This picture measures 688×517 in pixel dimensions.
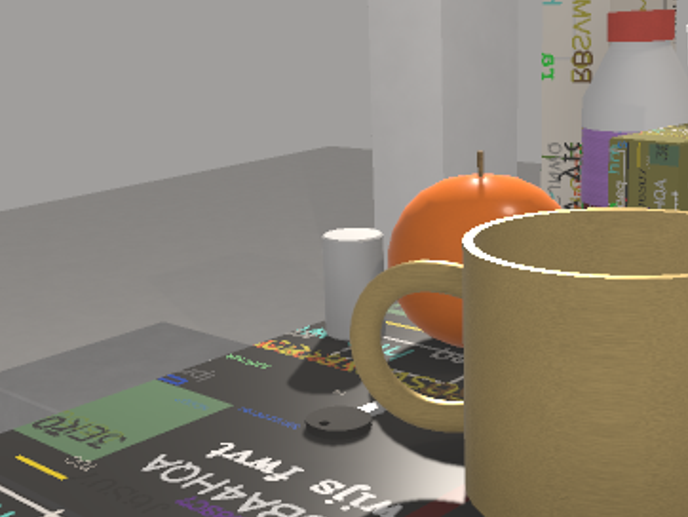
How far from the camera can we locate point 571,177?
0.61m

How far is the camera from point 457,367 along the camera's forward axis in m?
0.45

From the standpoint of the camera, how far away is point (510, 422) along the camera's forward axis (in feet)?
1.02

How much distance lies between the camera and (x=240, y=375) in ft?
1.48

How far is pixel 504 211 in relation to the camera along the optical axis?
17.44 inches

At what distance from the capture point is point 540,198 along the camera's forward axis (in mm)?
455

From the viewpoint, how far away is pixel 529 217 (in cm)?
36.2
